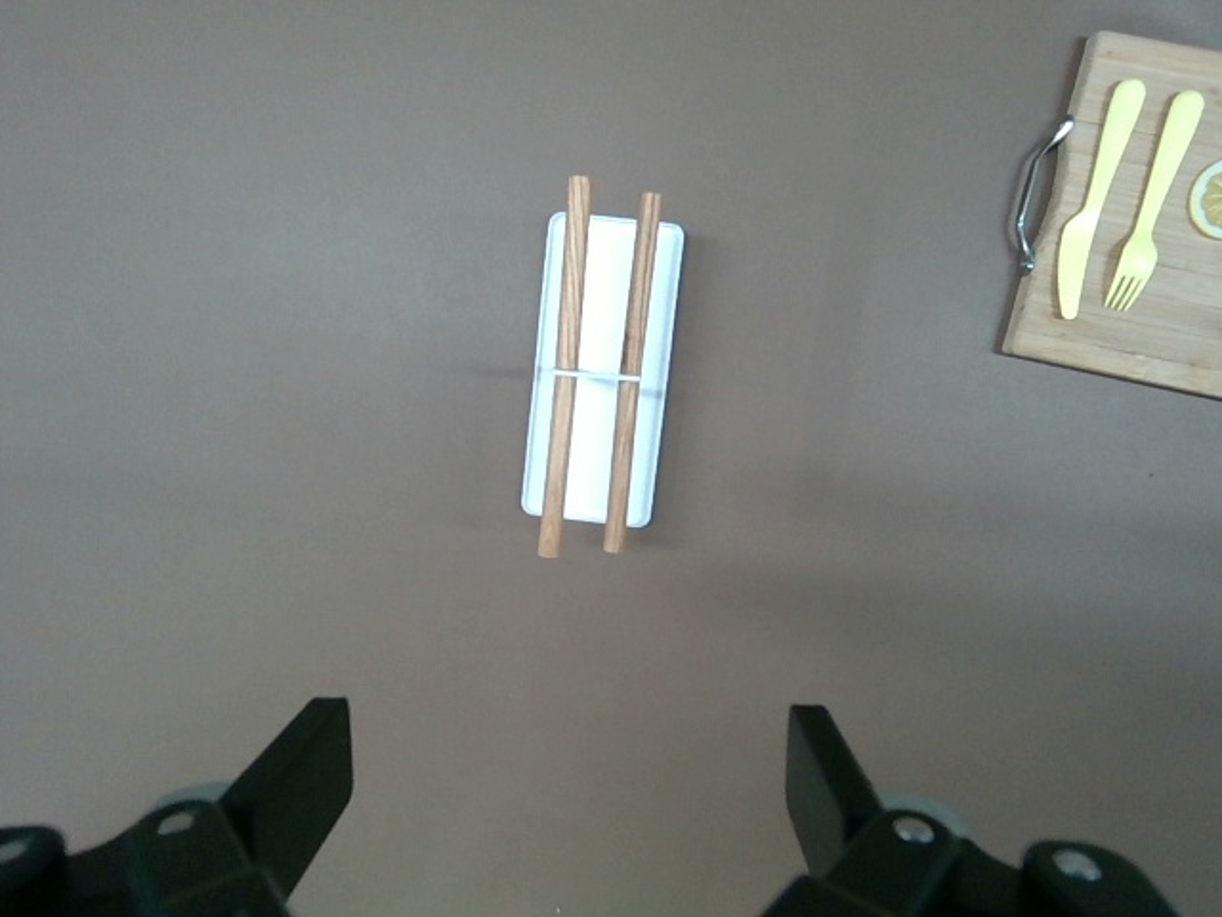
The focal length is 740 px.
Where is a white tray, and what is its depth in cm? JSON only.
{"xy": [608, 249], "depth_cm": 56.6}
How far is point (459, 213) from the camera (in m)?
0.584
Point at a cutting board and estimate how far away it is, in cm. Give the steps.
Position in the image: (1165, 342)
Endpoints: (1110, 375), (1181, 46)
Size in pixels = √((1181 - 1110)² + (375 - 46)²) = 337 px
Physical size ≈ 24.1 cm
Depth = focal length · physical size / size in pixels = 740 · 24.1 / 337 = 52.9 cm
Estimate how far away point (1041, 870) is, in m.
0.097
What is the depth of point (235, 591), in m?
0.630
